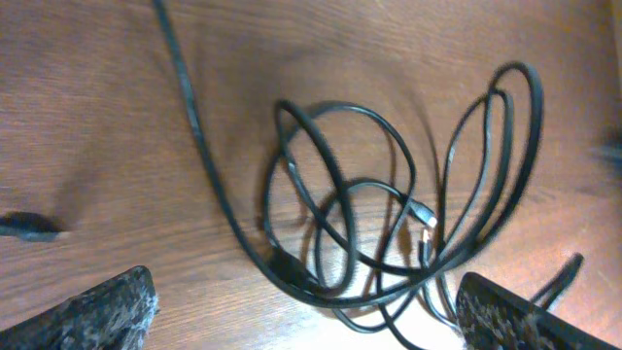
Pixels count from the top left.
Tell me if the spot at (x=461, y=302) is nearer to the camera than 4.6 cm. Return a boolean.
False

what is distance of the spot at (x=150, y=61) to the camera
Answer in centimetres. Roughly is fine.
Approx. 19 cm.

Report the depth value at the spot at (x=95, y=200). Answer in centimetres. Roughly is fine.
Approx. 17 cm.

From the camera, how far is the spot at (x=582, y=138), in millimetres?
Approx. 545 mm.

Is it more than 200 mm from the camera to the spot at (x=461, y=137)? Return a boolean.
True

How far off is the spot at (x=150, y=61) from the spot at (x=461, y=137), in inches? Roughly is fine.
Approx. 12 in.

